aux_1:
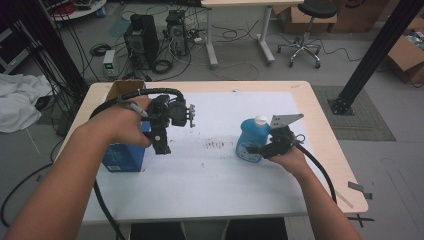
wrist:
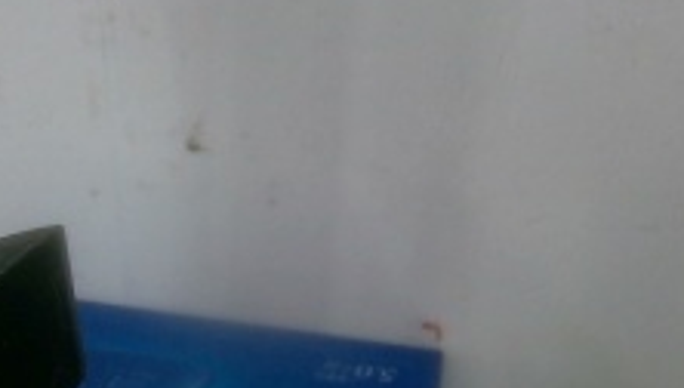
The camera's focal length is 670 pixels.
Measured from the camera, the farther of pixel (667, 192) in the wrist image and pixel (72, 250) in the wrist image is pixel (72, 250) in the wrist image.
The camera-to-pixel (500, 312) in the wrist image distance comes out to 294 millimeters.
